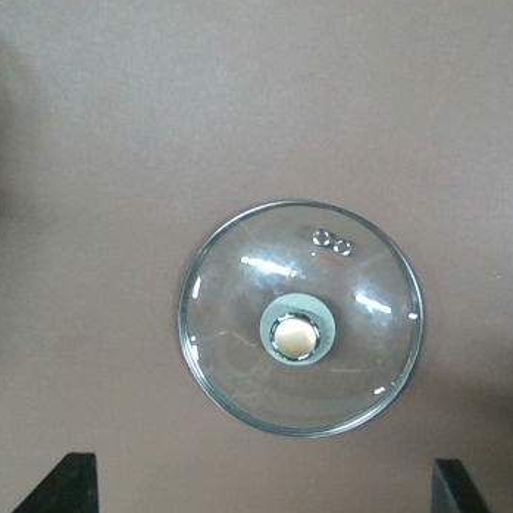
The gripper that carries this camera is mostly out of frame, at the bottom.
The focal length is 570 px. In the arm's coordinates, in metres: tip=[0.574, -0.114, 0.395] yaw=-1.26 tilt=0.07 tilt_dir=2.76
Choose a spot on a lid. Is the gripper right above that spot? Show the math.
Lid: at (302, 312)
Where the gripper would land: (310, 278)
Gap right in the picture: about -0.006 m
Gap up in the picture: about -0.026 m
Picture right, in the arm's axes = (cos(yaw), sin(yaw)) = (cos(-1.26), sin(-1.26)) = (0.306, -0.952)
Picture up, in the arm's axes = (-sin(yaw), cos(yaw)) = (0.952, 0.306)
Move = gap right * picture right + gap up * picture up = -0.006 * (0.306, -0.952) + (-0.026) * (0.952, 0.306) = (-0.027, -0.002) m
Goal = tip + move = (0.574, -0.114) + (-0.027, -0.002) = (0.547, -0.116) m
Length of the move = sqrt((-0.027)^2 + (-0.002)^2) = 0.027 m
Lined up (within 0.02 m)? 0.027 >= 0.02, so no
